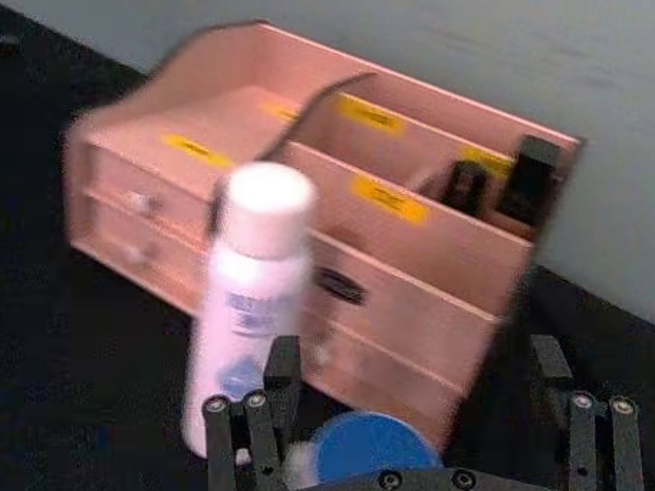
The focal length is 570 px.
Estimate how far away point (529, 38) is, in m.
0.46
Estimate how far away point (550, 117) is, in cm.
46.7
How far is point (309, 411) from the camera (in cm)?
30.8
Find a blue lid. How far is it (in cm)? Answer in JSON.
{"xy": [358, 442], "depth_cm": 23.2}
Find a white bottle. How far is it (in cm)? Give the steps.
Location: (259, 266)
Edge pixels: (203, 302), (297, 322)
Apparent size = √((297 − 203)² + (322 − 302)²) = 96 px
Physical size ≈ 4.0 cm
Distance = focal length × physical size ÷ apparent size = 570 × 4.0 ÷ 96 = 23.8 cm
